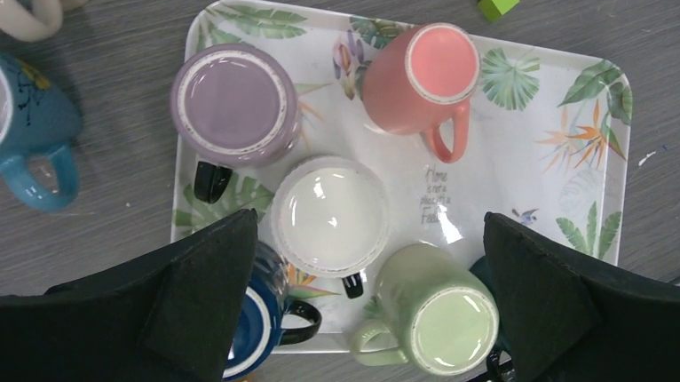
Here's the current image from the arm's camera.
**Question:** The handle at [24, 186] is the target. Does the tray at [540, 170] need to go farther from the camera or closer to it to reach it? Answer with one word.
**Answer:** closer

**Question:** Camera directions only: what left/right, up/down and forward/back move takes the blue mug at [40, 117] to the tray at [540, 170]? I need it in inches. A rough figure will do. Positive means right and down and forward.
**Answer:** (15, 1, 6)

**Question:** Which way should the gripper move sideways to get away from the handle, left or right?
**Answer:** right

**Question:** The handle remains still. In the picture, must the blue mug travel down or up to get to it?
**Answer:** down

